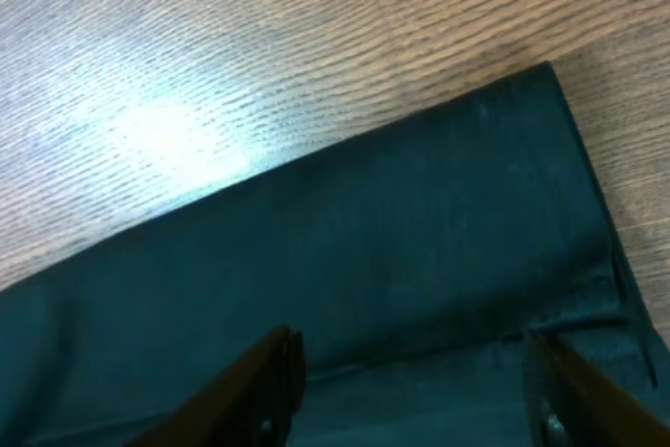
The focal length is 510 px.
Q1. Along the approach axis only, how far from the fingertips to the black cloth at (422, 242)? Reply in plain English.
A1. 91 millimetres forward.

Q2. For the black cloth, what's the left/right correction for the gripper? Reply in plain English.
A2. For the black cloth: 3 millimetres right.

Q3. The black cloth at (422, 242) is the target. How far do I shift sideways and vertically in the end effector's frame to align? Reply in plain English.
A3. It's 3 millimetres right and 35 millimetres down.

